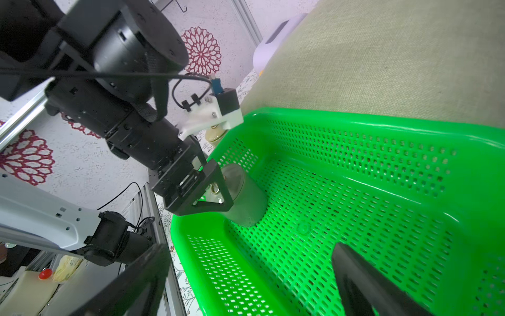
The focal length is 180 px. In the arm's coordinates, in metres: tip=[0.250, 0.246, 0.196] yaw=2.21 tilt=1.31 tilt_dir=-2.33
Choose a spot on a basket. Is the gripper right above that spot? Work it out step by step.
Basket: pixel (393, 187)
Spot straight below the gripper: (338, 305)
Error right in the picture ≈ 0.107 m
Error up in the picture ≈ 0.102 m
Picture right, in the arm's axes = (cos(yaw), sin(yaw)) = (cos(2.21), sin(2.21)) = (-0.597, 0.803)
Picture up, in the arm's axes = (-sin(yaw), cos(yaw)) = (-0.803, -0.597)
Move = error right * picture right + error up * picture up = 0.107 * (-0.597, 0.803) + 0.102 * (-0.803, -0.597) = (-0.146, 0.025) m
Goal = tip + move = (0.250, 0.246) + (-0.146, 0.025) = (0.104, 0.271) m
Length of the move = sqrt((-0.146)^2 + 0.025^2) = 0.148 m
Lined up (within 0.02 m)? 0.148 >= 0.02, so no
